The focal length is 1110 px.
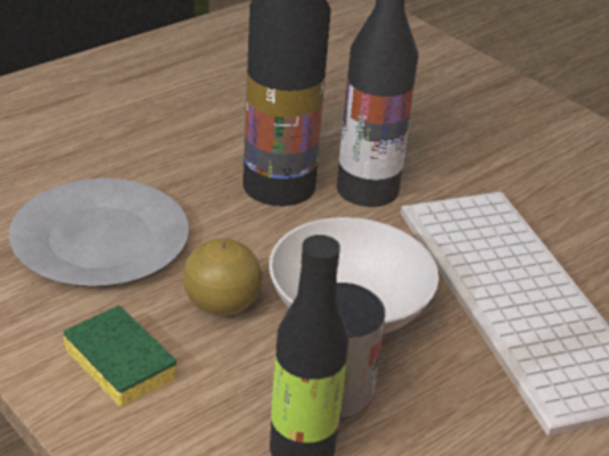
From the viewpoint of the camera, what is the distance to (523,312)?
114.5 cm

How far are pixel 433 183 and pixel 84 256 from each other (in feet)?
1.43

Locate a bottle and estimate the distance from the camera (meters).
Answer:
(378,93), 1.213 meters

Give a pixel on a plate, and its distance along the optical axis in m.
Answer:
[98, 231], 1.228 m

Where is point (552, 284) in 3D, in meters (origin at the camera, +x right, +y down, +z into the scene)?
(0.265, 0.060, 1.185)

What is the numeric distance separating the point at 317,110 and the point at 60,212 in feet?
1.02

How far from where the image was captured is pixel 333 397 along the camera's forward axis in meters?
0.93

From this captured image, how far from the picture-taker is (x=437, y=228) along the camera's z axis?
125.1 cm

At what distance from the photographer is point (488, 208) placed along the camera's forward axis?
4.229 feet

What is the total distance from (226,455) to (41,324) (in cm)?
25.2

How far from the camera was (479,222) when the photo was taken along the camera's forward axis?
1.27 m

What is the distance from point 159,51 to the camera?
1.58 m

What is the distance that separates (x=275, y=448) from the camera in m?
0.98

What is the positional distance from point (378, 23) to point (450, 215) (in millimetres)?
242

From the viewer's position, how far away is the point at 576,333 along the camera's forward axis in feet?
3.69

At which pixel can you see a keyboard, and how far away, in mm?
[532, 314], 1142 mm

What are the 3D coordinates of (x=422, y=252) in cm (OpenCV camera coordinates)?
(12.3, 2.6, 115.9)
